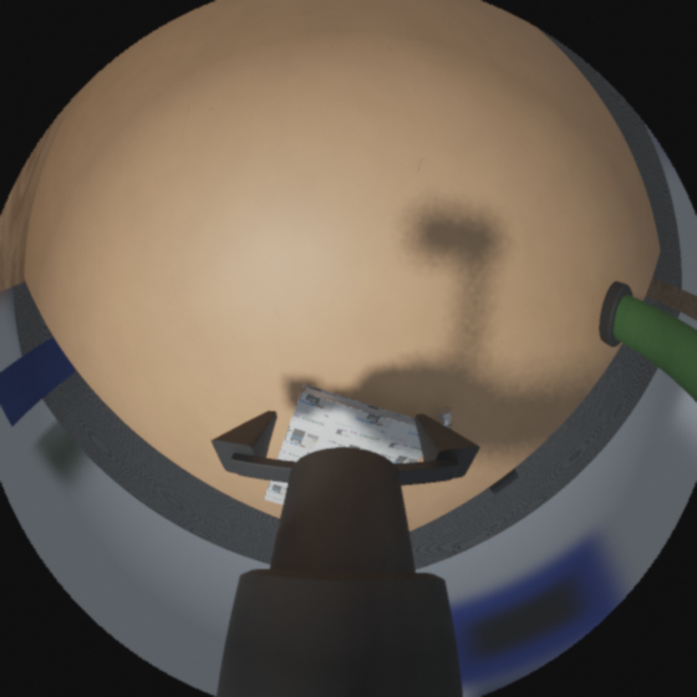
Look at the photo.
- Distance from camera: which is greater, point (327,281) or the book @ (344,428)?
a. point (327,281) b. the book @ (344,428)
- b
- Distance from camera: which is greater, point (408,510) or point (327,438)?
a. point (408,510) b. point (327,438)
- a
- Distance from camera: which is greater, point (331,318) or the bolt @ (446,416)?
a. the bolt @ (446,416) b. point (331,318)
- a
